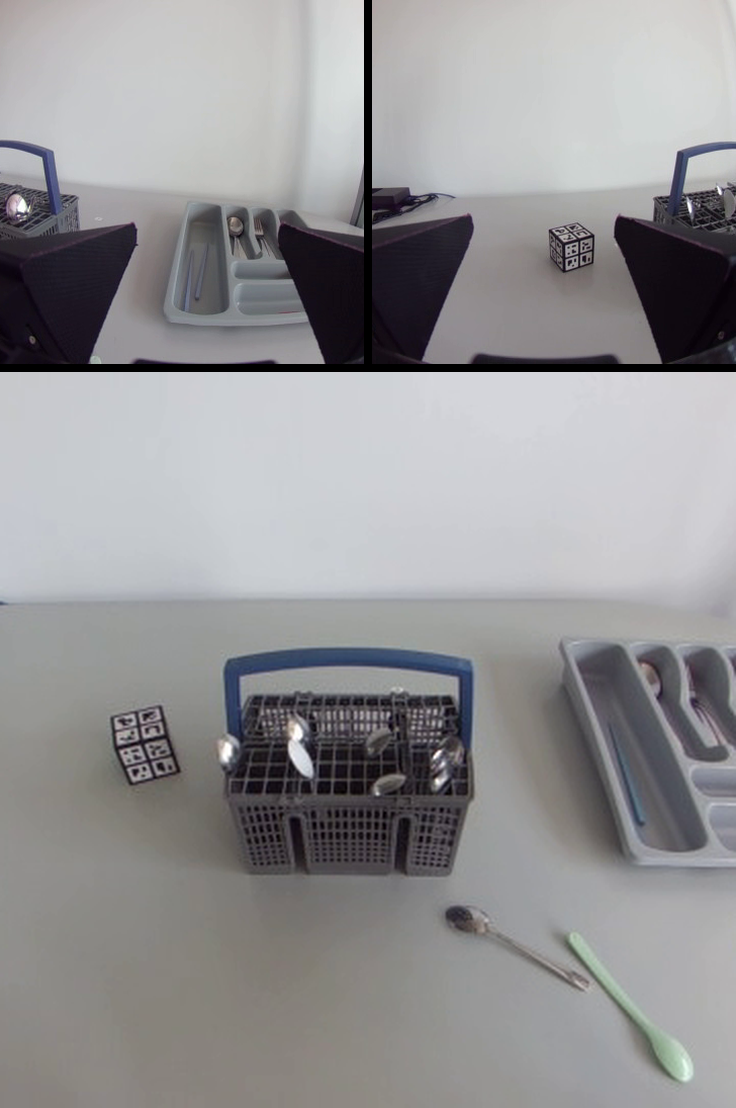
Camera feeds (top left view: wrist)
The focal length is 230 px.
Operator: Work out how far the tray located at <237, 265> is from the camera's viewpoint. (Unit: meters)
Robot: 0.343m
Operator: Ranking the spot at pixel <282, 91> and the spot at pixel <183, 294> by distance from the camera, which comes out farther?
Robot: the spot at pixel <282, 91>
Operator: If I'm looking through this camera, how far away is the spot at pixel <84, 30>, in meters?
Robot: 0.703m
